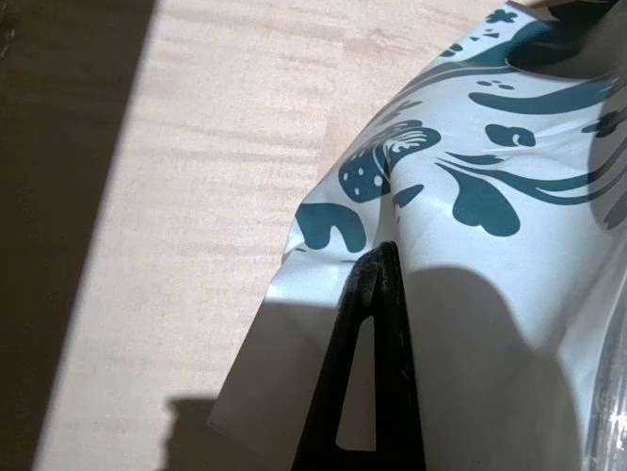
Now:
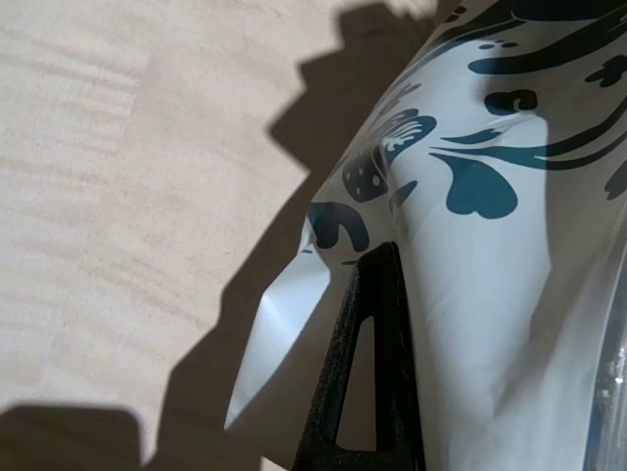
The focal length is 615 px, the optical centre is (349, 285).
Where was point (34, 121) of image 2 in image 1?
[237, 207]
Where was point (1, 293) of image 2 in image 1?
[229, 365]
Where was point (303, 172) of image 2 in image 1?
hidden
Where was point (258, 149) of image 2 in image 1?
hidden
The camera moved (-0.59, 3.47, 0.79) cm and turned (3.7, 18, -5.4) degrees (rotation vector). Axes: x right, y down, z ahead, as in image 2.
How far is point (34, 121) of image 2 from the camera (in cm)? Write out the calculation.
Same point in image 1: (237, 207)
Lens distortion: small
Corrected for the turn = (237, 207) rotated by (-3.7, -18, 5.4) degrees = (27, 220)
Disparity in y = 220 − 121 = 99 px
Pixels from centre = 220 − 285 = -65 px
Depth = (focal length × move down − pixels from centre × move ahead) ÷ disparity = (615 × 3.47 − (-65) × 0.79) ÷ 99 = (2134.05 − (-51.35)) ÷ 99 = 2185.4 ÷ 99 = 22.1 cm
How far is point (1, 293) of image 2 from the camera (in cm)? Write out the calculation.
Same point in image 1: (229, 365)
Lens distortion: small
Corrected for the turn = (229, 365) rotated by (-3.7, -18, 5.4) degrees = (-5, 395)
Disparity in y = 395 − 293 = 102 px
Pixels from centre = 395 − 285 = 110 px
Depth = (focal length × move down − pixels from centre × move ahead) ÷ disparity = (615 × 3.47 − 110 × 0.79) ÷ 102 = (2134.05 − 86.9) ÷ 102 = 2047.15 ÷ 102 = 20.1 cm
